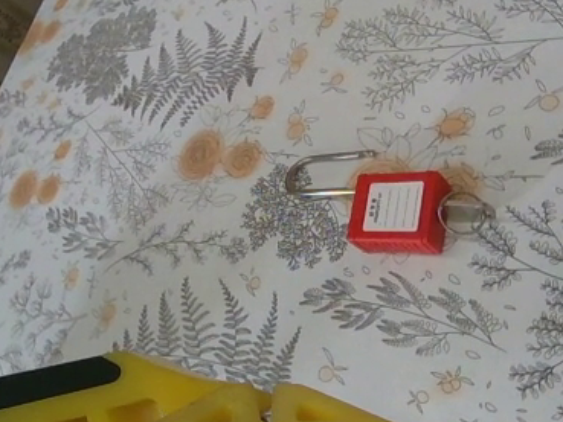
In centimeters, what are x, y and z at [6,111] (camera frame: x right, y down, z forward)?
(-29.6, -10.7, 62.4)

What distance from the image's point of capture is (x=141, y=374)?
12.3cm

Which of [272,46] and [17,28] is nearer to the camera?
[272,46]

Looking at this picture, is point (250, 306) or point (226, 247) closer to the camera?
point (250, 306)

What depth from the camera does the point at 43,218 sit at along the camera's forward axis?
508 millimetres

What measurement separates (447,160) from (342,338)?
11.0 cm

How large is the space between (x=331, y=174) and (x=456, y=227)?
3.36 inches

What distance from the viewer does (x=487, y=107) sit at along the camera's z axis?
320mm

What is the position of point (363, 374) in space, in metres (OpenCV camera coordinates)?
(0.041, 0.081, 0.303)

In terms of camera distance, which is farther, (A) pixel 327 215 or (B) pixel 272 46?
(B) pixel 272 46

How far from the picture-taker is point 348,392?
303 millimetres

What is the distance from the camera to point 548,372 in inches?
10.19

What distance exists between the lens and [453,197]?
31.1 centimetres

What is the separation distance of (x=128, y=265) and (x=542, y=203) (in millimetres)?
275

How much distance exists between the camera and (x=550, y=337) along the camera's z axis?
264mm

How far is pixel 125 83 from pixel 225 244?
216 millimetres

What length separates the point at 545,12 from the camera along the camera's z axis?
0.323 metres

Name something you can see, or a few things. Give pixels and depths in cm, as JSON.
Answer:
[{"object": "red padlock", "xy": [397, 209], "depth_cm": 30.3}, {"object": "floral tablecloth", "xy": [557, 328], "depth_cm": 26.3}]
